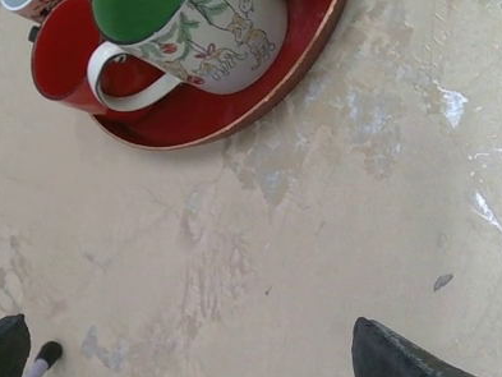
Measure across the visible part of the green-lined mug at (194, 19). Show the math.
Real size ≈ 14.0 cm
Opposite edges: (95, 19), (286, 19)
Size in the image = 286 − 95 = 191 px
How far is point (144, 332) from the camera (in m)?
0.479
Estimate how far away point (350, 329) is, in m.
0.371
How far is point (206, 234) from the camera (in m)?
0.451
